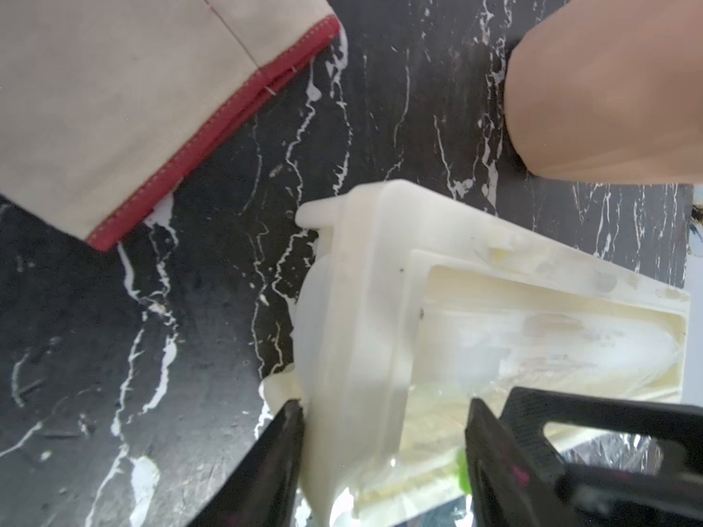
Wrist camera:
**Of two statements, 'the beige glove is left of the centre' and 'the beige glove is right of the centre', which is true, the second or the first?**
the first

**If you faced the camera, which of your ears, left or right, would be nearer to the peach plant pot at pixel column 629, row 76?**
left

